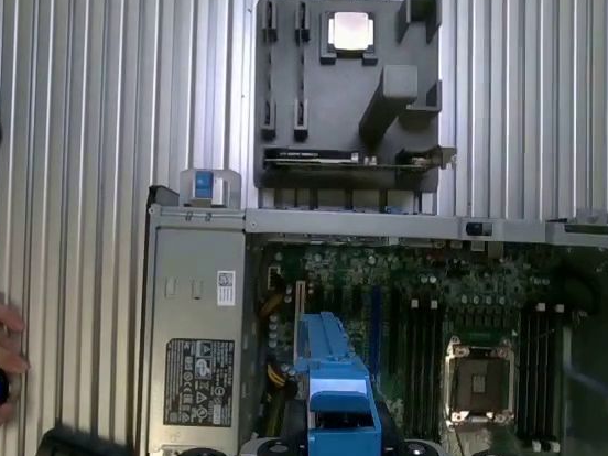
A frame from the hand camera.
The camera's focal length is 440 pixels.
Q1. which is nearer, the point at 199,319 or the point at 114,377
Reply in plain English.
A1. Checking the point at 199,319 against the point at 114,377, the one with less depth is the point at 199,319.

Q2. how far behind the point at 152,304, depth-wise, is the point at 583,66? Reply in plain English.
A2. The distance from the camera to the point at 583,66 minus the distance to the point at 152,304 comes out to 18.9 centimetres.

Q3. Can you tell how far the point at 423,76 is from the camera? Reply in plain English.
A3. Relative to the camera, the point at 423,76 sits at a depth of 49.5 centimetres.

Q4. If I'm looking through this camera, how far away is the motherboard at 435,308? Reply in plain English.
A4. Looking through the camera, the motherboard at 435,308 is about 46.5 centimetres away.

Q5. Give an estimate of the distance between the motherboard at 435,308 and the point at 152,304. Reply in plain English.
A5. The Euclidean distance from the motherboard at 435,308 to the point at 152,304 measures 29.6 centimetres.

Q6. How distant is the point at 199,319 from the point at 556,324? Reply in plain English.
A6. The 3D distance between the point at 556,324 and the point at 199,319 comes to 38.3 centimetres.

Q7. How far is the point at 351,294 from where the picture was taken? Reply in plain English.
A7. The distance between the lens and the point at 351,294 is 46.2 centimetres.

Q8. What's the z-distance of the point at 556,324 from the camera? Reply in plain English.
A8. From the lens, the point at 556,324 is about 46.5 centimetres away.

